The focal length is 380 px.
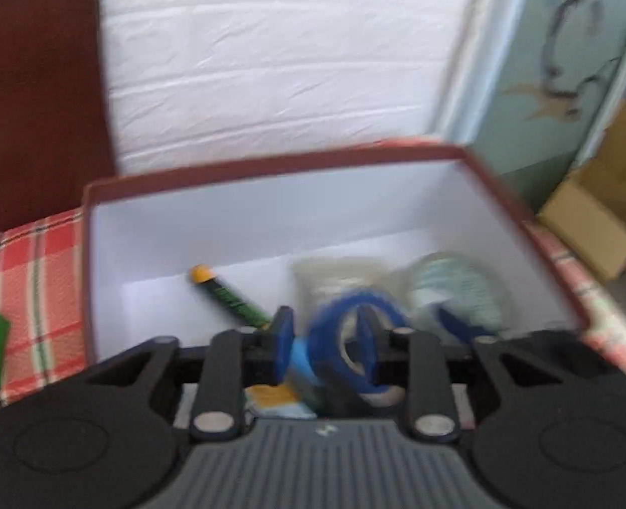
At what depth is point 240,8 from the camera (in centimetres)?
29.4

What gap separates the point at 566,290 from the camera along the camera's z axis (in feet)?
0.689

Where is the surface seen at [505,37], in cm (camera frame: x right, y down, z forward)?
(29.3, -32.5, 44.3)

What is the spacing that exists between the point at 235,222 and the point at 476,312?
7.49 inches

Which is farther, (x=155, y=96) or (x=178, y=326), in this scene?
(x=155, y=96)

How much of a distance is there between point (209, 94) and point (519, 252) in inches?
12.65

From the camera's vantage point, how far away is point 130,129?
12.83 inches

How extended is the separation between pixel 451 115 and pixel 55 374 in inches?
24.23

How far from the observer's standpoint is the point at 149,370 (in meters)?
0.078

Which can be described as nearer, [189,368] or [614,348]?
[189,368]

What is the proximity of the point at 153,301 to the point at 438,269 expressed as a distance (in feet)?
0.709

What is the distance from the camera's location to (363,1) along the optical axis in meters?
0.348

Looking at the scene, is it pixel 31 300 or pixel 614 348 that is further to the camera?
pixel 614 348

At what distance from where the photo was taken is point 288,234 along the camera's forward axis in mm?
283

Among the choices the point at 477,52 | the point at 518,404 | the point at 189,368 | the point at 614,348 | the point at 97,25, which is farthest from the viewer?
the point at 477,52

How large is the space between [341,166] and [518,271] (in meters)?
0.151

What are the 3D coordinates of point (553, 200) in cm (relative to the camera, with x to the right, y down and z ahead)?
(68.8, -14.4, 90.5)

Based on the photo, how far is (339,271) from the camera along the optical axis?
270 mm

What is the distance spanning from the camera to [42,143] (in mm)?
258

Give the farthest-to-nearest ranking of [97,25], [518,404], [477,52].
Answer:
[477,52], [97,25], [518,404]

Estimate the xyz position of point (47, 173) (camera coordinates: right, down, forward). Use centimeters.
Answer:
(-24.8, -7.0, 27.9)

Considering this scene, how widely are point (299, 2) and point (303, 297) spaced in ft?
0.946

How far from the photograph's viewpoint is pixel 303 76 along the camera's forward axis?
0.390m
